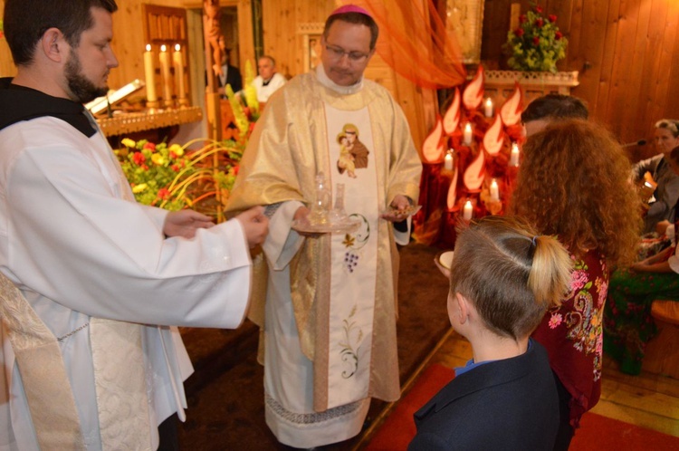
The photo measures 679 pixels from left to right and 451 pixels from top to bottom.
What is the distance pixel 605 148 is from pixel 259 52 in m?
7.59

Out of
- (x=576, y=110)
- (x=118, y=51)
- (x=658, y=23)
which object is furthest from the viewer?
(x=118, y=51)

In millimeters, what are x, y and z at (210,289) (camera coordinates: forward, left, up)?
(1434, 325, -161)

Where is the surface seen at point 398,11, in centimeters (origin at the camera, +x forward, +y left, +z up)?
(417, -43, 157)

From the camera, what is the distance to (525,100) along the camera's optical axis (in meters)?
5.60

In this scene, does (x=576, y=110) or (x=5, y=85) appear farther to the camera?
(x=576, y=110)

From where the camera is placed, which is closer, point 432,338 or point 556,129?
point 556,129

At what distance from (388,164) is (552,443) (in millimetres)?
1603

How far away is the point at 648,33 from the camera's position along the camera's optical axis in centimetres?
536

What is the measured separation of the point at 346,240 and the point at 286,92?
68 centimetres

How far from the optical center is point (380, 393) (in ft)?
8.77

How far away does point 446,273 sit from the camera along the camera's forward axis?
1.66 m

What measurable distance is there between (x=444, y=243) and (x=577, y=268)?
143 inches

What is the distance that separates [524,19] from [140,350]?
4986mm

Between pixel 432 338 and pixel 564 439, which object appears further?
pixel 432 338

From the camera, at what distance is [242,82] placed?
8.52m

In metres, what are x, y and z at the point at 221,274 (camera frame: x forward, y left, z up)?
(1.44, 0.30, -0.12)

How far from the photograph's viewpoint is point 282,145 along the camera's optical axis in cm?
238

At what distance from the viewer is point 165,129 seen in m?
5.45

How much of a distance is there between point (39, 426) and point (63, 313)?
0.33 meters

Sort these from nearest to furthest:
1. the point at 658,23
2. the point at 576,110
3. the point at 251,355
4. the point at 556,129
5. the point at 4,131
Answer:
1. the point at 4,131
2. the point at 556,129
3. the point at 576,110
4. the point at 251,355
5. the point at 658,23

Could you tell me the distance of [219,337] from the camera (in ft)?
11.1

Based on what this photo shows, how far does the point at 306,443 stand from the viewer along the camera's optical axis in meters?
2.51
